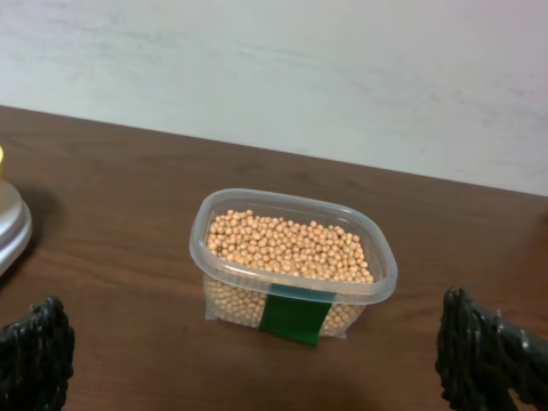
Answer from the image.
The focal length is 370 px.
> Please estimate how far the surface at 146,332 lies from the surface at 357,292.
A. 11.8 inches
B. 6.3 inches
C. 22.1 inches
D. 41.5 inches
B
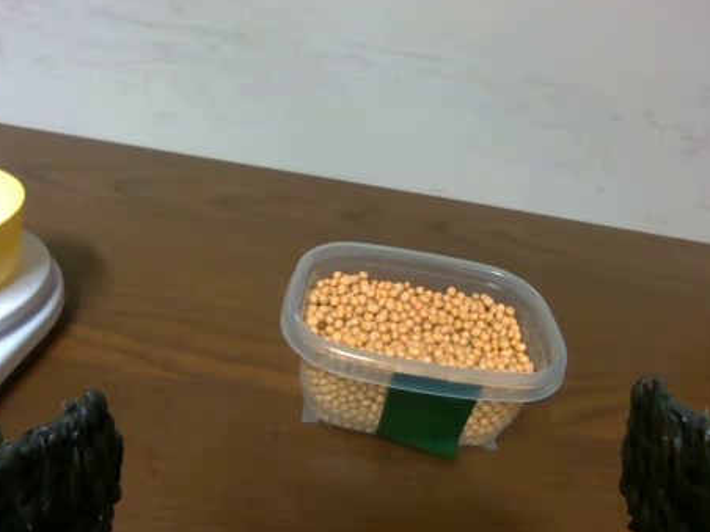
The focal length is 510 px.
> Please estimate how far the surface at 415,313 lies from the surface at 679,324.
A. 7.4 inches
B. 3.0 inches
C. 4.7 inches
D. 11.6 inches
D
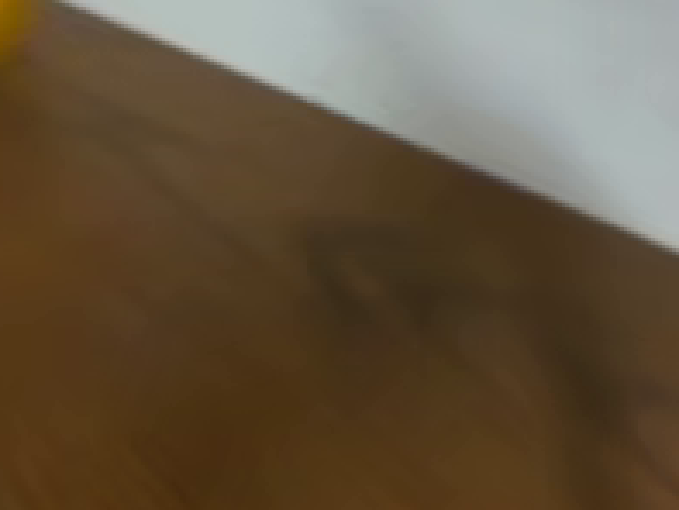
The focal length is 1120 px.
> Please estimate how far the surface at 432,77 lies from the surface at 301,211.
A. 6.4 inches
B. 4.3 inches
B
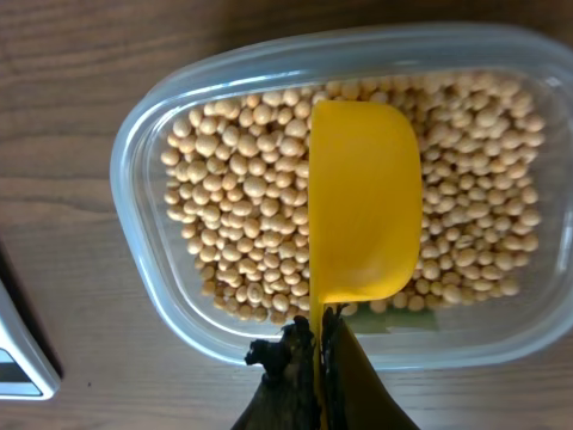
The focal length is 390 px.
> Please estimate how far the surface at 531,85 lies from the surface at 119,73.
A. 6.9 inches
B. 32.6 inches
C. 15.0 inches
A
